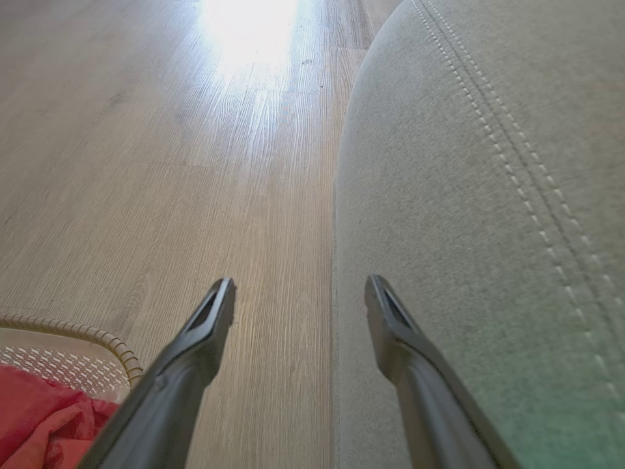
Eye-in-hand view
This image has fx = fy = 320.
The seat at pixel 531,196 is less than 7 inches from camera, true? yes
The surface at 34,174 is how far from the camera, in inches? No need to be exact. 22 inches
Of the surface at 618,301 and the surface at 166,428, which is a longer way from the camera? the surface at 618,301
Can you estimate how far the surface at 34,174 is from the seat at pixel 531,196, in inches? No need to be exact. 29 inches
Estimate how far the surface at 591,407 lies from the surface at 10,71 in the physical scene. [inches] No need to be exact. 47 inches
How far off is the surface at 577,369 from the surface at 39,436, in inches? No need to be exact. 14 inches
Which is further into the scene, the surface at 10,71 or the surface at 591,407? the surface at 10,71
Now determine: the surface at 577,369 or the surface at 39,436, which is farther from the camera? the surface at 39,436
